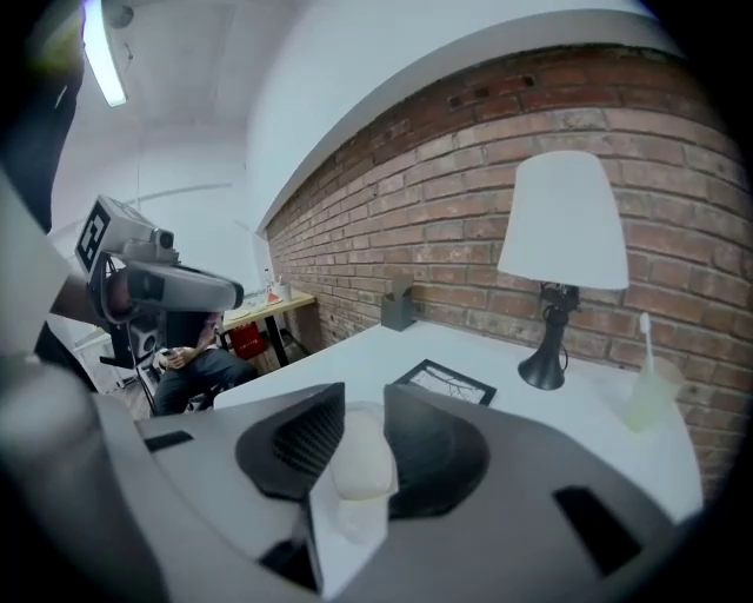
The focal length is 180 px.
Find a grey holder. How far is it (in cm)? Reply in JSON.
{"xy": [399, 309], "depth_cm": 50.6}
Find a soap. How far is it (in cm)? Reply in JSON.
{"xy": [362, 462], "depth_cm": 18.1}
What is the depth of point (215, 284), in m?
0.10
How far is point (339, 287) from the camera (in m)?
0.93
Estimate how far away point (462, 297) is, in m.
0.45
